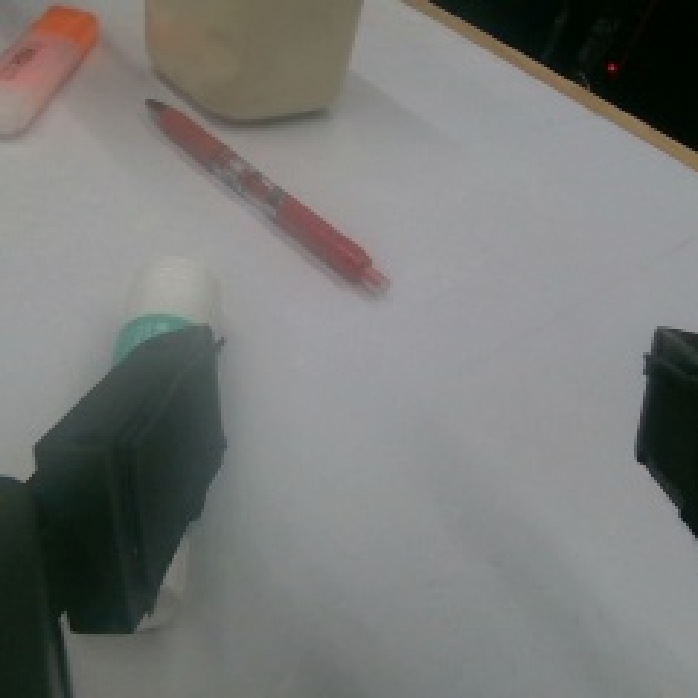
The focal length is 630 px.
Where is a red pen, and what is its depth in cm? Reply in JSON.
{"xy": [301, 225], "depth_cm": 23.8}
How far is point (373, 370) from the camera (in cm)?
20.1
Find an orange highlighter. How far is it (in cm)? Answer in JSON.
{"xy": [7, 94], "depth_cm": 24.2}
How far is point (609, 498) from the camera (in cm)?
18.6
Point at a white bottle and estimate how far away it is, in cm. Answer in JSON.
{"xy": [254, 53], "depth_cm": 27.0}
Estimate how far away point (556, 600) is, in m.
0.158
